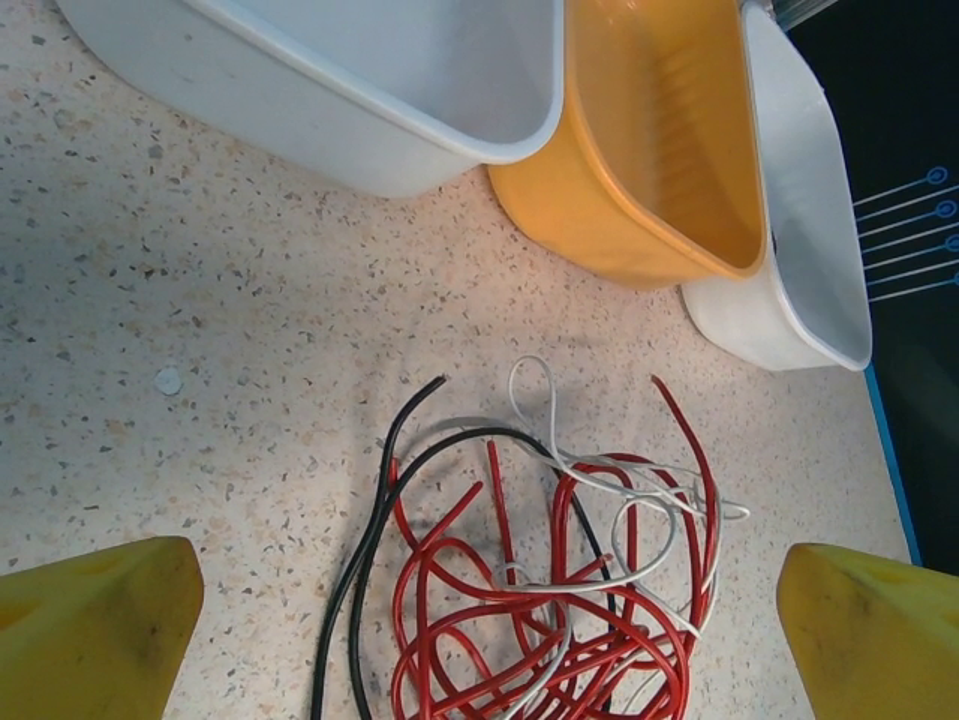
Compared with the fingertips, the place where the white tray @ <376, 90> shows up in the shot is higher.
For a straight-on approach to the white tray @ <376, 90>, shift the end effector 0.031m to the left and 0.066m up.
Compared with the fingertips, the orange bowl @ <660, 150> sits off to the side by 0.108m to the right.
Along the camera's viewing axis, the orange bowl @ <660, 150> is 0.371m out.
